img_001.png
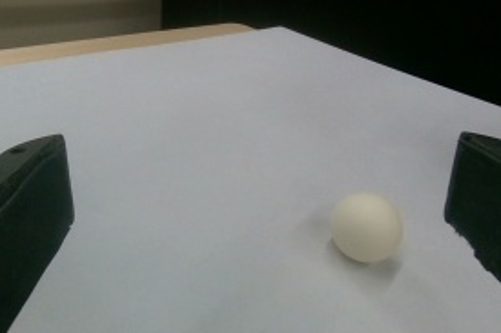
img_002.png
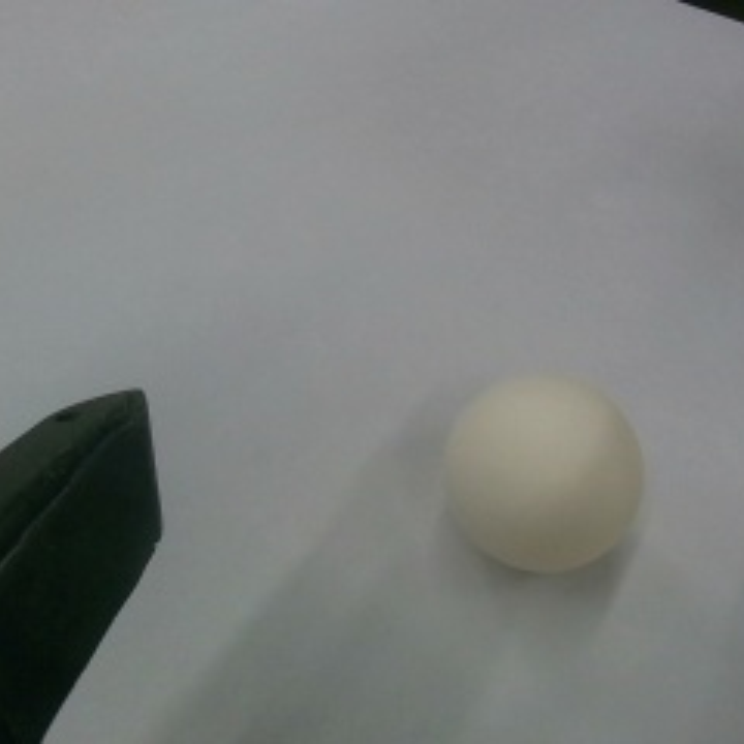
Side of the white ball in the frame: right.
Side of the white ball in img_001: right.
